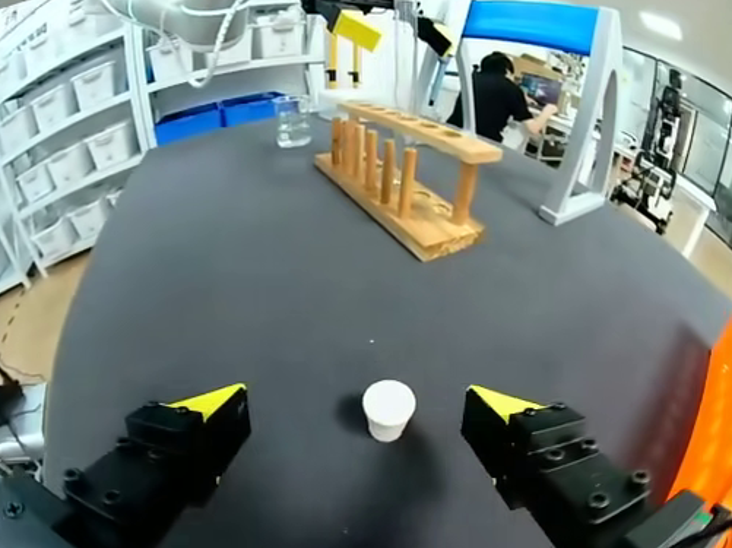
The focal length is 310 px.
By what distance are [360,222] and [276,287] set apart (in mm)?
104

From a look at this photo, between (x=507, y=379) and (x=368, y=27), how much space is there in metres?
0.264

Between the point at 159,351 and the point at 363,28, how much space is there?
0.906 ft

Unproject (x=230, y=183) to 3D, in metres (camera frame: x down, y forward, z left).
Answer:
(-0.118, 0.360, 0.175)

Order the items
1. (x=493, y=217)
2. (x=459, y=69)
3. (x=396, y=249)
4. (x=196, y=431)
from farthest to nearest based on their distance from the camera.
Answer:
(x=459, y=69) → (x=493, y=217) → (x=396, y=249) → (x=196, y=431)

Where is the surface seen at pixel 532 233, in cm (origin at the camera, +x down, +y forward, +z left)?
(-4.1, 27.3, -16.6)

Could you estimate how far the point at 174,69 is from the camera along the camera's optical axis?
1228 millimetres

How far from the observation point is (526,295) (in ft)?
0.671

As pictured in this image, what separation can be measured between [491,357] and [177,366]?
0.186 meters

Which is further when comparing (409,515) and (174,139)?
(174,139)

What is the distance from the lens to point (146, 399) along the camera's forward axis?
133 millimetres

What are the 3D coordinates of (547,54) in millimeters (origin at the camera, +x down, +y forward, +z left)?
(-2947, 2808, -2444)

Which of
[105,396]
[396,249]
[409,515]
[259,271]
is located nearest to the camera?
[409,515]

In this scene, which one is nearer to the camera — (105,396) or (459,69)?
(105,396)

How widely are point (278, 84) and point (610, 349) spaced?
2.529 m

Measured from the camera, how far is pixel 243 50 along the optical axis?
1.295m

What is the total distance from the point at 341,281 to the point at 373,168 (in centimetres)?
12.9

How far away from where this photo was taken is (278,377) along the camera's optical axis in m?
0.154

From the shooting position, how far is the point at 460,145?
20.1cm

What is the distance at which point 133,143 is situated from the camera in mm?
1393

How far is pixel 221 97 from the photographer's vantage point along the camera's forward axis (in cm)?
184.7

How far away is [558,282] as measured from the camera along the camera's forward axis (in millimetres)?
216
